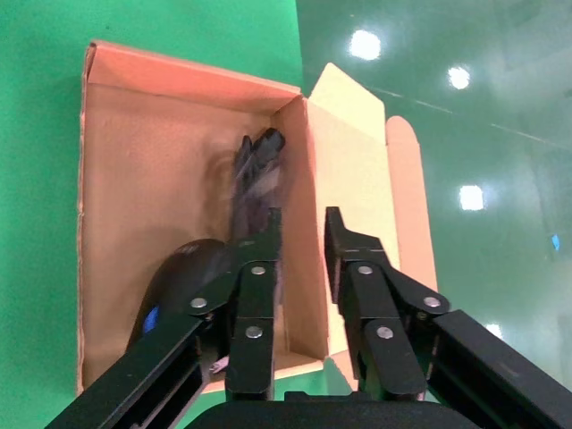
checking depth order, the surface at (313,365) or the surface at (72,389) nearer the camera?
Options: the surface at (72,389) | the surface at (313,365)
the surface at (72,389)
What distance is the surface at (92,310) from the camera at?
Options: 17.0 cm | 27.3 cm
27.3 cm
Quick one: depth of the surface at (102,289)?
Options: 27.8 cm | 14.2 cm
27.8 cm
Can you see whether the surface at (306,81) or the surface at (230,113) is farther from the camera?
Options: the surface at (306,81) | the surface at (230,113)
the surface at (306,81)
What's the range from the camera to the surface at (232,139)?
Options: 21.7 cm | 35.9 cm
35.9 cm
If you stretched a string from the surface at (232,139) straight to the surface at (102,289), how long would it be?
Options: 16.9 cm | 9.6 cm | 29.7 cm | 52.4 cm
16.9 cm
